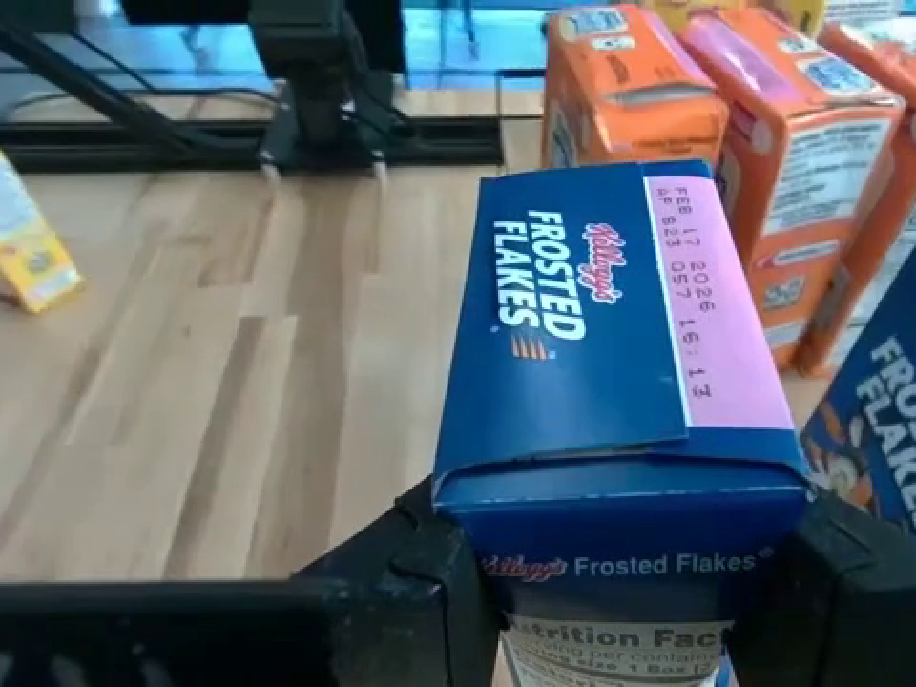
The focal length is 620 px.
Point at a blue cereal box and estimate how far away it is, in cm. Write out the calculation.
Location: (621, 483)
Edges: (441, 424), (791, 424)
Apparent span = 791 - 441 = 350 px
True span ≈ 4.1 cm
Distance = focal length * true span / apparent span = 620 * 4.1 / 350 = 7.3 cm
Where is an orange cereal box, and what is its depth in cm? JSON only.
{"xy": [634, 107], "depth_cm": 17.0}
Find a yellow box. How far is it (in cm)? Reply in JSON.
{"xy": [2, 245], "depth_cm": 43.0}
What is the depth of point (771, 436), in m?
0.07
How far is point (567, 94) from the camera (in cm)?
19.5
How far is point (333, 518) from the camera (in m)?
0.37
